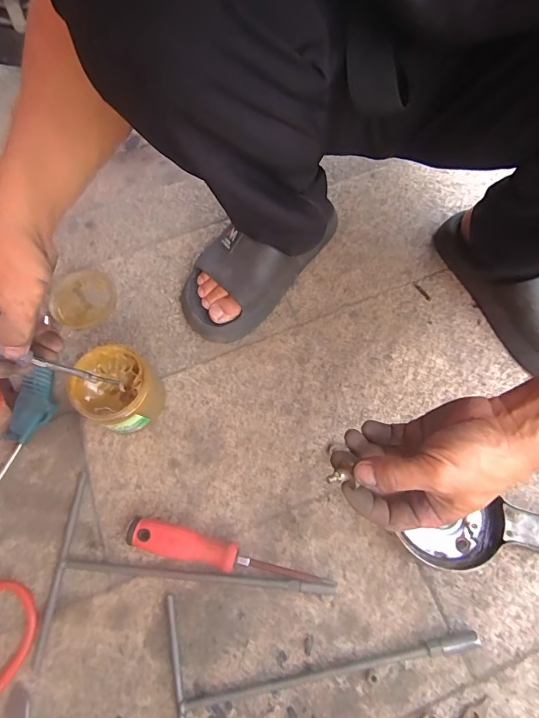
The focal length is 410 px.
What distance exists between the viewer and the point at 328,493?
17.42 inches

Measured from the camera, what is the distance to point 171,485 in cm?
45.1

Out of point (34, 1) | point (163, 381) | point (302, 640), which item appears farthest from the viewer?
point (163, 381)

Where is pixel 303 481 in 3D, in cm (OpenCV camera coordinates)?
(3.7, 13.5, 44.8)

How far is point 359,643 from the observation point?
0.387m

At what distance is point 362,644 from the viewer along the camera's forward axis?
0.386 m

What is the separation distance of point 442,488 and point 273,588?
0.230 metres

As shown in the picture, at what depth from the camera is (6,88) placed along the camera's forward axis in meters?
0.717

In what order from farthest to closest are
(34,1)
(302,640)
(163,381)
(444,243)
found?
(444,243) → (163,381) → (302,640) → (34,1)

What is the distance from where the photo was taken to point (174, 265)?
564mm

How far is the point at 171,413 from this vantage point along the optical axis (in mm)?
483

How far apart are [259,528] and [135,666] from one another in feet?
0.551

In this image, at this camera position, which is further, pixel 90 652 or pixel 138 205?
pixel 138 205

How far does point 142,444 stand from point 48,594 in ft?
0.548

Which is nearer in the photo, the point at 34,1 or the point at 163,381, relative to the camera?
the point at 34,1

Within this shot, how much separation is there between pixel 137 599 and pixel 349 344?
0.363 metres

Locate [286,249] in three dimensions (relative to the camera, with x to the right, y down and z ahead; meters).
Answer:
(0.019, -0.128, 0.473)

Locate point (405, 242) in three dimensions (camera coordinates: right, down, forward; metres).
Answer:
(0.188, -0.161, 0.563)

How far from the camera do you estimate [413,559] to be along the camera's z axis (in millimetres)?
412

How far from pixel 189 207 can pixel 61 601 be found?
1.691 ft

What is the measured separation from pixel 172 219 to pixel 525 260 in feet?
1.493

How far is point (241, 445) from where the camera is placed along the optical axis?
0.464m
